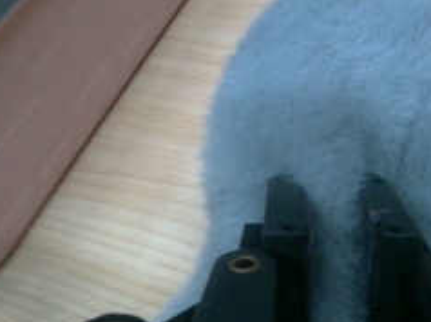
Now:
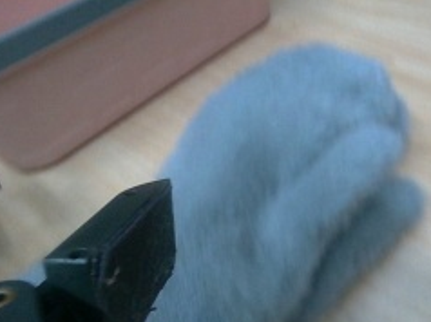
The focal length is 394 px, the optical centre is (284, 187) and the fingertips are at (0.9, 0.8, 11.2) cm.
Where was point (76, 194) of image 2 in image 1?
[58, 291]
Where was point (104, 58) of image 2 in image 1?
[12, 96]
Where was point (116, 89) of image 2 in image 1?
[48, 132]
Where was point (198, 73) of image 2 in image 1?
[141, 72]
